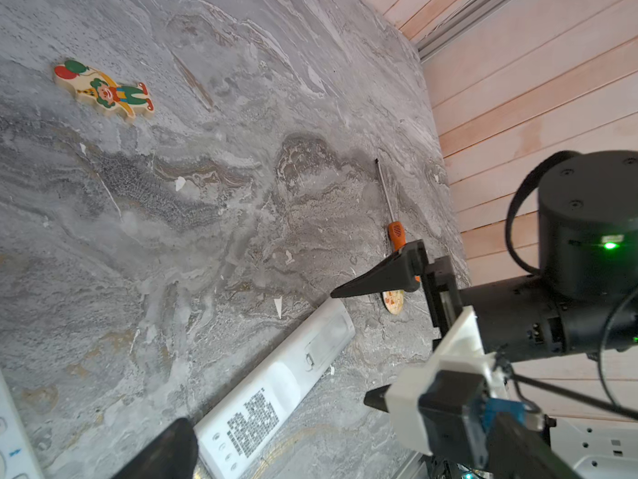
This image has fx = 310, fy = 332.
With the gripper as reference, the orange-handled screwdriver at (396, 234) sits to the right.
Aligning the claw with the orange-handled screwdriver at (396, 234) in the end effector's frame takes 9 cm right and 9 cm down.
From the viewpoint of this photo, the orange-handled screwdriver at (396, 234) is 47 cm away.
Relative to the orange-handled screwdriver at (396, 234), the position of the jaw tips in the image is lower.
